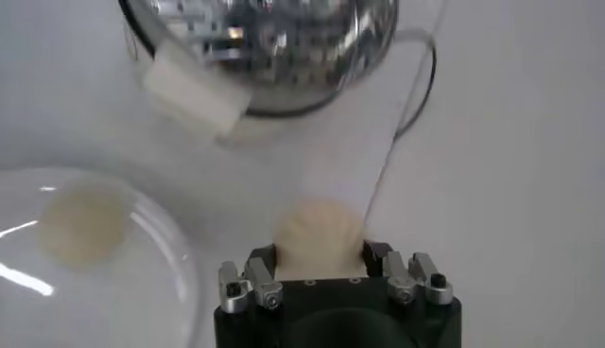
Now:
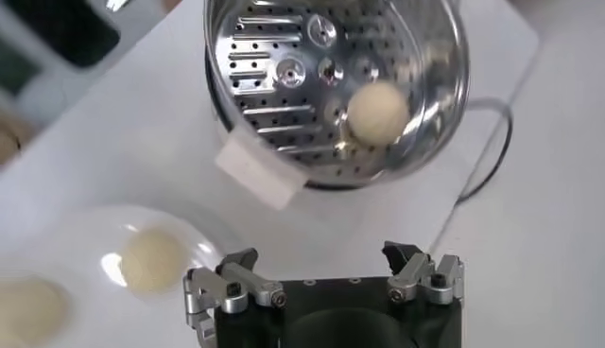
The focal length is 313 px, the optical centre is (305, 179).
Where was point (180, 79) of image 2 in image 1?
[80, 16]
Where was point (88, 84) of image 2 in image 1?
out of view
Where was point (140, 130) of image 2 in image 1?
[40, 79]
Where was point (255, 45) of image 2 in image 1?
out of view
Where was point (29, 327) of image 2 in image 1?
out of view
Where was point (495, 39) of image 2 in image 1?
out of view
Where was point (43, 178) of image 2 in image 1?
out of view
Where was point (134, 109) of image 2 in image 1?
[25, 54]
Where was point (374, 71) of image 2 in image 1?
out of view
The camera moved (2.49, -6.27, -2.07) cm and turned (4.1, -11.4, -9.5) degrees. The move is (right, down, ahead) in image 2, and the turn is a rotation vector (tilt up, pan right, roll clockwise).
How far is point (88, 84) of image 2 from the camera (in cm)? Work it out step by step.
Match in image 1: out of view, so can't triangulate
Depth by eye ≈ 87.4 cm
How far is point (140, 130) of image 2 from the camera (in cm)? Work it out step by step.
Match in image 1: (40, 79)
Lens distortion: small
Corrected for the turn = (40, 79) rotated by (-4.1, 11.4, 9.5) degrees = (151, 82)
Parallax in y = 82 − 130 = -48 px
Pixels from centre = 82 − 179 = -97 px
Depth = (focal length × move down − pixels from centre × move ahead) / parallax = (313 × (-6.27) − (-97) × (-2.07)) / (-48) = (-1962.51 − 200.79) / (-48) = -2163.3 / (-48) = 45.1 cm
